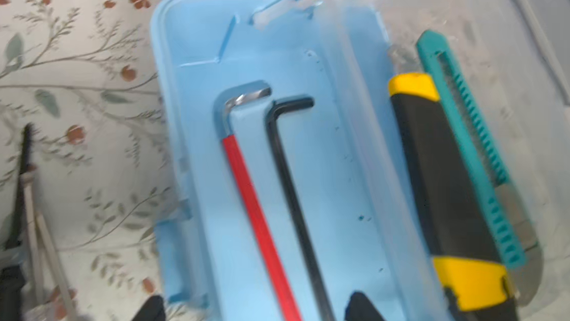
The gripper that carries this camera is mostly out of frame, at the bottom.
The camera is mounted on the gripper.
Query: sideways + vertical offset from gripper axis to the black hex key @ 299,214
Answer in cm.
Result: Right by 3.4 centimeters and down by 8.2 centimeters.
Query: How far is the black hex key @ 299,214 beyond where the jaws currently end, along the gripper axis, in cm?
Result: Approx. 13.0 centimeters.
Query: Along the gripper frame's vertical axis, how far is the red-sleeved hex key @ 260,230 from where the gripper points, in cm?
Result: Down by 8.0 centimeters.
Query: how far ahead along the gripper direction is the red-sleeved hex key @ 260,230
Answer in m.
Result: Approx. 0.114 meters.
